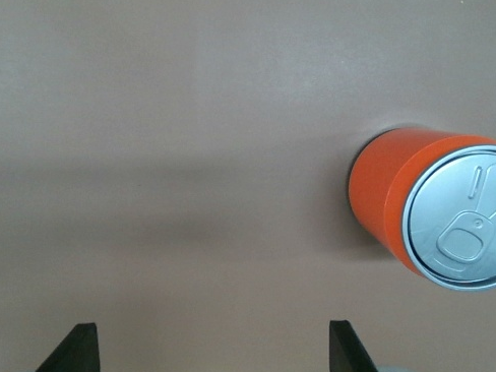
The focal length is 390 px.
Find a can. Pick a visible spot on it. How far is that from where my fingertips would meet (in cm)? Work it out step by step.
Where the fingertips would meet: pixel (214, 327), depth: about 16.4 cm
Can: pixel (457, 203), depth: about 42.0 cm
Forward = object depth - fingertip depth = 42.0 - 16.4 = 25.6 cm
Right of the fingertips: about 24.4 cm
Down from the fingertips: about -3.9 cm
Distance = sqrt(forward^2 + right^2 + down^2) = sqrt(25.6^2 + 24.4^2 + (-3.9)^2) = 35.6 cm
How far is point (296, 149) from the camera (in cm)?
61.8
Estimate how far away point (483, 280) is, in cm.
43.7
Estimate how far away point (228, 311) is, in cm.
67.7
